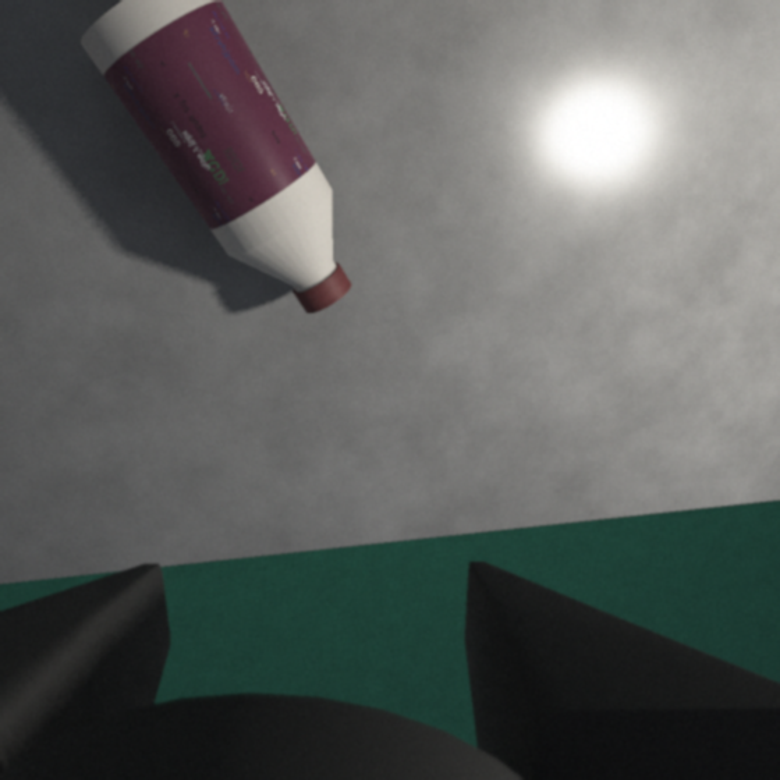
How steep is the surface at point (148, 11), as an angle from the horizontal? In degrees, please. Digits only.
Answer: 3
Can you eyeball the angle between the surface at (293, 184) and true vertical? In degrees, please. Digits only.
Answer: 60
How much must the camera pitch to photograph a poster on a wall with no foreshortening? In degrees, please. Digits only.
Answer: 64
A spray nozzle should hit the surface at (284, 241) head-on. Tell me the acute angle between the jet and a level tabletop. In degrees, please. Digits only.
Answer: 59
